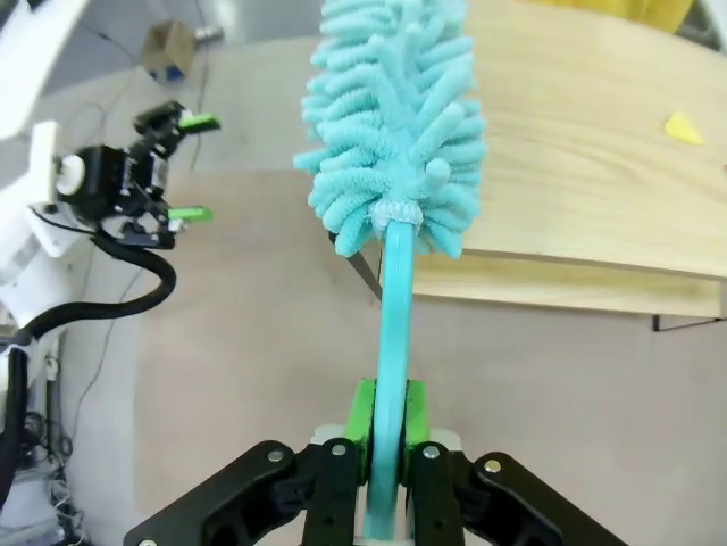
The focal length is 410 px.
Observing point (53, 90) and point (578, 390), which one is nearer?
point (578, 390)

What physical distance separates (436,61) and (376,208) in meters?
0.06

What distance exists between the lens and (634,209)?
7.71 inches

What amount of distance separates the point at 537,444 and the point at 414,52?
495 mm

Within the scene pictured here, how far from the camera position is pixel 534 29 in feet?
0.74

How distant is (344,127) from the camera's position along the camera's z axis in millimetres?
132

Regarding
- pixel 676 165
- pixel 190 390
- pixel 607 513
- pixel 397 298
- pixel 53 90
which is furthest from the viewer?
pixel 53 90

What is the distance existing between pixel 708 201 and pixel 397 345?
22.0cm

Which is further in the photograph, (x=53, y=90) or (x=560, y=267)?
(x=53, y=90)

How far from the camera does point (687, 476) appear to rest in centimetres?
39.8

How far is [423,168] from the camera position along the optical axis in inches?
5.19

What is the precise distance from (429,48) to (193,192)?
2.077 ft

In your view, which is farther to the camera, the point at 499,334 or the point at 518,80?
the point at 499,334

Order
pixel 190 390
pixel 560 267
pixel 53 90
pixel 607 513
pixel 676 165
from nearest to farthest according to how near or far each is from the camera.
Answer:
pixel 676 165 → pixel 560 267 → pixel 607 513 → pixel 190 390 → pixel 53 90

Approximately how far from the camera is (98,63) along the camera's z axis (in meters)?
0.99

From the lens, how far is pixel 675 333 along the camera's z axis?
439 mm

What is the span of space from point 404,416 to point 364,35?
13.5cm

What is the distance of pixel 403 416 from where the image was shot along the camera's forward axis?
0.412 ft

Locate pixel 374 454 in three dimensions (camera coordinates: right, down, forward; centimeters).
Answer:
(0.6, 5.1, 11.9)

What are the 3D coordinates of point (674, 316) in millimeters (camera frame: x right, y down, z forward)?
(430, 42, 444)

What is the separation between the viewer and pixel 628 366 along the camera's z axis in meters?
0.45

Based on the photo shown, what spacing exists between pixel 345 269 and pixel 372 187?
0.45 metres

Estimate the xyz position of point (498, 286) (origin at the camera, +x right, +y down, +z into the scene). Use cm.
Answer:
(13.2, 0.0, 37.1)
